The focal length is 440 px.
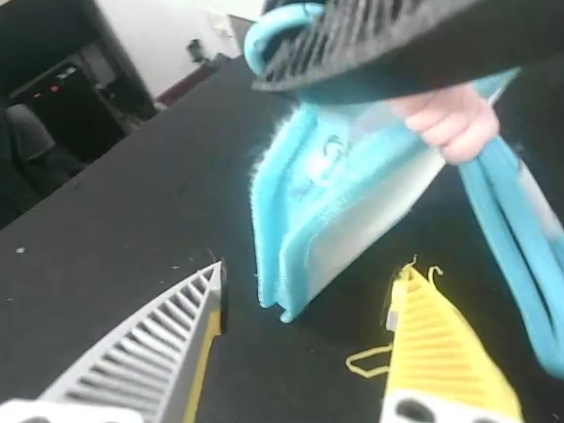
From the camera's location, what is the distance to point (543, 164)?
1.072 ft

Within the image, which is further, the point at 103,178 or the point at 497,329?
the point at 103,178

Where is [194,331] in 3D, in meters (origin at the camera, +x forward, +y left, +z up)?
(0.102, 0.020, -0.027)

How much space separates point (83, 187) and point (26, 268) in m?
0.106

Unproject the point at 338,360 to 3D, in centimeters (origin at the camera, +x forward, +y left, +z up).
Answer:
(28.6, -3.6, -9.4)

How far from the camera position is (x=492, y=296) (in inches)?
10.91

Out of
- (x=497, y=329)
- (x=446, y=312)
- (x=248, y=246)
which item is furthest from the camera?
(x=248, y=246)

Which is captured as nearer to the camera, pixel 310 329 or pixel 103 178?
pixel 310 329

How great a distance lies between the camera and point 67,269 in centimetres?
42.5

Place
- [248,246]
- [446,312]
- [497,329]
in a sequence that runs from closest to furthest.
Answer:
[446,312]
[497,329]
[248,246]

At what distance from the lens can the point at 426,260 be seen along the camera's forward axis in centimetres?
30.4

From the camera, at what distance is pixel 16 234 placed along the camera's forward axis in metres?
0.489

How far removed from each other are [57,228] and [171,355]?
43.5cm

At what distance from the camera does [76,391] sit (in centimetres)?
8.2

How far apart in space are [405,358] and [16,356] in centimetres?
38.5

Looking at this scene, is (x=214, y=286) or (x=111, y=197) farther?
(x=111, y=197)

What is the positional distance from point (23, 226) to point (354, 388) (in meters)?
0.410

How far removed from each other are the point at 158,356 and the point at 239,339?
23.3cm

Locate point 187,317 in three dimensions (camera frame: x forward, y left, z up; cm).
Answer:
(10.6, 2.2, -2.5)

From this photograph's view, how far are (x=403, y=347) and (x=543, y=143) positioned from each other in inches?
11.79

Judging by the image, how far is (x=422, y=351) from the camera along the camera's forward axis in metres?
0.104

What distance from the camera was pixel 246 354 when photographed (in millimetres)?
309

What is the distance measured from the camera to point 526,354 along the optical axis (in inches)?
9.87
